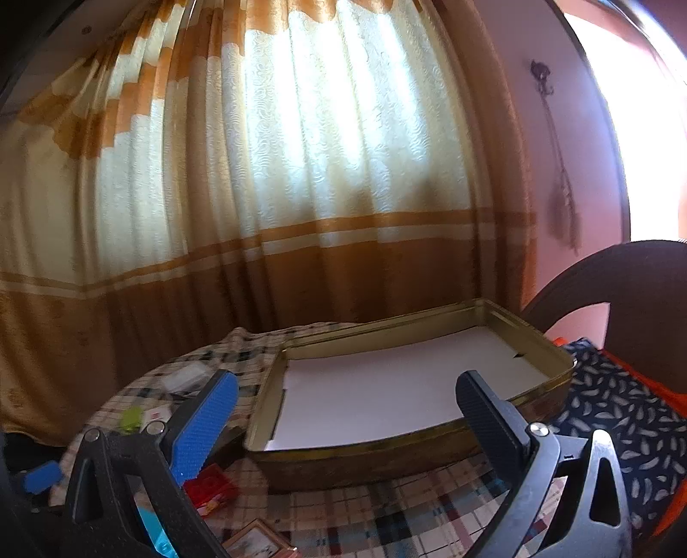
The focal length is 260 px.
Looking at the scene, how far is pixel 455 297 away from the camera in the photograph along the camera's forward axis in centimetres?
58.0

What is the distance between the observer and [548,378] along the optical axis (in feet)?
0.657

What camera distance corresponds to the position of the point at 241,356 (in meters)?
0.413

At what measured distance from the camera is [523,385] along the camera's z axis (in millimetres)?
211

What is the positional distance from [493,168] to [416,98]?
262 millimetres

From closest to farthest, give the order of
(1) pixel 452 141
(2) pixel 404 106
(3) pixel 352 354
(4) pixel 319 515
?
1. (4) pixel 319 515
2. (3) pixel 352 354
3. (1) pixel 452 141
4. (2) pixel 404 106

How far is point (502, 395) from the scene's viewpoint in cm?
21.2

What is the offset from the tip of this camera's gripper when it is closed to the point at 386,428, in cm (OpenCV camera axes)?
(3.6, 8.5, 8.9)

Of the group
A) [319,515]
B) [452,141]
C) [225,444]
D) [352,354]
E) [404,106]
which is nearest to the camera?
[319,515]

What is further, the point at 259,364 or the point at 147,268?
the point at 147,268

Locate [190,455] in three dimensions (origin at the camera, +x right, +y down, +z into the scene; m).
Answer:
(-0.050, 0.052, 0.063)

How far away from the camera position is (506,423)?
65 mm

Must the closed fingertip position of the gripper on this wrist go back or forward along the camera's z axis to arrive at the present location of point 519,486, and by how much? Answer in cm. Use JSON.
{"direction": "back", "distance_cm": 8.8}

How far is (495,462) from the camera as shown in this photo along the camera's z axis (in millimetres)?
64

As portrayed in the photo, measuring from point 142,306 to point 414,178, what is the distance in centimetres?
110.8

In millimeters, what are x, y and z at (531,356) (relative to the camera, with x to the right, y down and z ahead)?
(205, 67, 233)

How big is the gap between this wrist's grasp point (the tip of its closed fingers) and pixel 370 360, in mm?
212

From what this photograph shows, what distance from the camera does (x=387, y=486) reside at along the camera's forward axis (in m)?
0.164

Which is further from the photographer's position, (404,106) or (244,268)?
(244,268)

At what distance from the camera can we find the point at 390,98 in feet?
1.610

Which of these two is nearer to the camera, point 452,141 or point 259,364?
point 259,364

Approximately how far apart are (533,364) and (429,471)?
0.165m

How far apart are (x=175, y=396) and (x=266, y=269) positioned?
1.441ft

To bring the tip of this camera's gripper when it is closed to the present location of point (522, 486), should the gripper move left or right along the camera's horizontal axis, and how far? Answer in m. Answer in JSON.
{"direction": "right", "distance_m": 0.042}

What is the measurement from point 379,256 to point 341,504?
0.520m

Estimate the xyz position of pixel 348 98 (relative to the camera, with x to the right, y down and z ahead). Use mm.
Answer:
(7, -476, 506)

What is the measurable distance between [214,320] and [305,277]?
1.088ft
